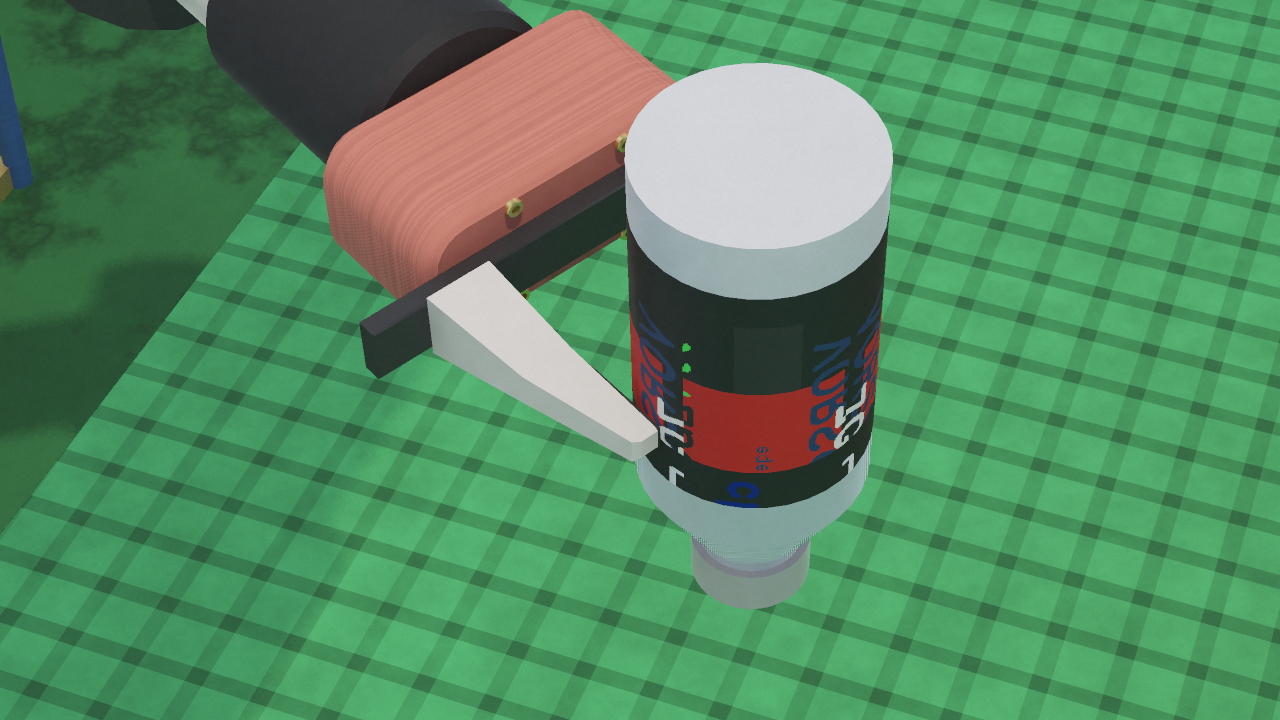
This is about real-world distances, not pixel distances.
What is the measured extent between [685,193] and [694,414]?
0.057 meters

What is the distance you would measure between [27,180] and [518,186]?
0.555 meters

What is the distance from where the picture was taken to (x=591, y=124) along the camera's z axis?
60.5cm

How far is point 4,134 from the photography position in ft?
3.517

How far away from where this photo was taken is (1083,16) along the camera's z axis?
255.0 centimetres

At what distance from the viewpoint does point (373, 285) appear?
2270 mm

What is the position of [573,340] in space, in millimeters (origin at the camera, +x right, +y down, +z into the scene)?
(-59, -17, 2220)

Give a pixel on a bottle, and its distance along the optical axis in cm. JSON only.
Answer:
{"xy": [756, 313], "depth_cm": 52.0}

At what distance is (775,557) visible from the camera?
603 mm

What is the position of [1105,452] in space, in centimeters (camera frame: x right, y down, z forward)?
(39.6, 7.9, 212.4)

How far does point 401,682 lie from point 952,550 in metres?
0.463

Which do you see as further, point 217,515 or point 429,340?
point 217,515

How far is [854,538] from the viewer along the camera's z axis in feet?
6.747

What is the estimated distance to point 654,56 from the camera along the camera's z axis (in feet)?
8.216

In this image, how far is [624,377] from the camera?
218.7 centimetres

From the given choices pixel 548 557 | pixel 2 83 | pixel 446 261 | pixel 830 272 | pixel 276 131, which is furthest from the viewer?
pixel 548 557

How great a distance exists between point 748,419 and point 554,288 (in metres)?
1.726

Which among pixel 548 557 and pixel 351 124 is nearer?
pixel 351 124
